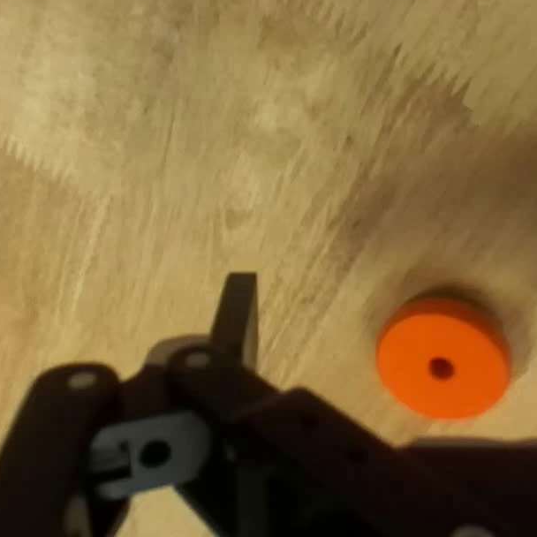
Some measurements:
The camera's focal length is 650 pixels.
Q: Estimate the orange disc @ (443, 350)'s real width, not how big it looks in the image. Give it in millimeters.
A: 36mm
